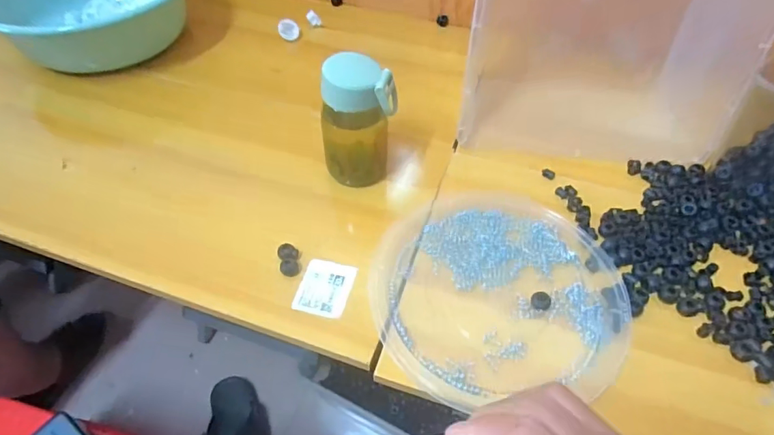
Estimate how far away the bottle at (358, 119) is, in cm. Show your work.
Edges: (358, 53), (358, 188)
Physical span ≈ 14.7 cm
Apparent span = 188 − 53 = 135 px
Focal length ≈ 470 px
Distance from the camera = focal length × physical span ÷ apparent span = 470 × 14.7 ÷ 135 = 51.2 cm
